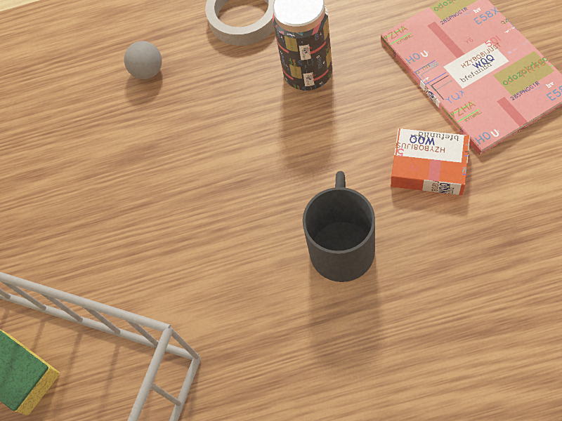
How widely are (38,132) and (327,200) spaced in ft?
1.393

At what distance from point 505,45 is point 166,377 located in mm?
588

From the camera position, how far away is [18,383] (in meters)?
0.771

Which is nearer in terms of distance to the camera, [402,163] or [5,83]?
[402,163]

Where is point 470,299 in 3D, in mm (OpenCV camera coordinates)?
(211, 100, 789)

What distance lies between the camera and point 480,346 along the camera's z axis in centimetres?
76.6

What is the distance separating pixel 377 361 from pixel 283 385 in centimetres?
10.6

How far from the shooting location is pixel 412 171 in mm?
831

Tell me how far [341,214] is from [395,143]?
5.07 inches

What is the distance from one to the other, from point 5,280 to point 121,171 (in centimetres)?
23.8

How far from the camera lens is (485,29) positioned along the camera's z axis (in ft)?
3.022

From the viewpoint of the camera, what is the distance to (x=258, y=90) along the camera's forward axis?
93.8 centimetres

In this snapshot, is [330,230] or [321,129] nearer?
[330,230]

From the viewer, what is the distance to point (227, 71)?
3.141ft

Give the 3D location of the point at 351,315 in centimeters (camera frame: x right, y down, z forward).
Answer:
(8.0, 11.8, 79.7)

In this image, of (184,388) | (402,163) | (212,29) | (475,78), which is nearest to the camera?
(184,388)

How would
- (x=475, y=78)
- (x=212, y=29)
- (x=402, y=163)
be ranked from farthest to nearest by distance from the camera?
(x=212, y=29)
(x=475, y=78)
(x=402, y=163)

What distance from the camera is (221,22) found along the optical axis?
96.2cm

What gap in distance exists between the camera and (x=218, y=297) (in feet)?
2.706

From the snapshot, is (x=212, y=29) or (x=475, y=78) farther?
(x=212, y=29)

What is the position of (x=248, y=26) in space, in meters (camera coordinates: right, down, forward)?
(-0.044, -0.249, 0.954)

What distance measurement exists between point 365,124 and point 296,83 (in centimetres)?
10.5

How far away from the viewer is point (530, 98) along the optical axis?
871 millimetres
